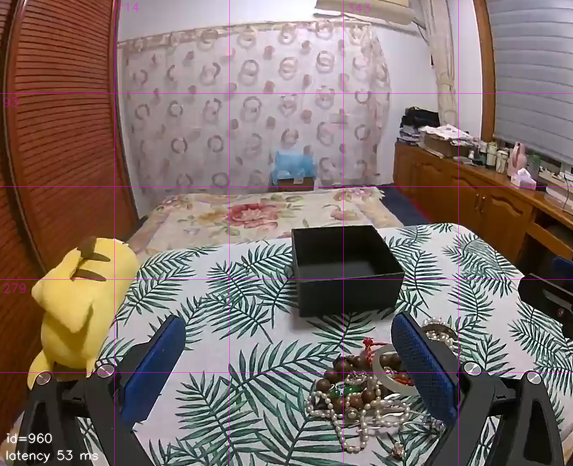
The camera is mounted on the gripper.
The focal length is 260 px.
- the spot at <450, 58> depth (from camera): 1.48 metres
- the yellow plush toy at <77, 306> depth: 0.38 metres
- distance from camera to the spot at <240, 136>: 2.02 metres
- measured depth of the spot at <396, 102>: 1.99 metres
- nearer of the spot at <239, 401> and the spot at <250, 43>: The spot at <239, 401>
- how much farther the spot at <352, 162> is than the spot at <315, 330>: 1.91 metres
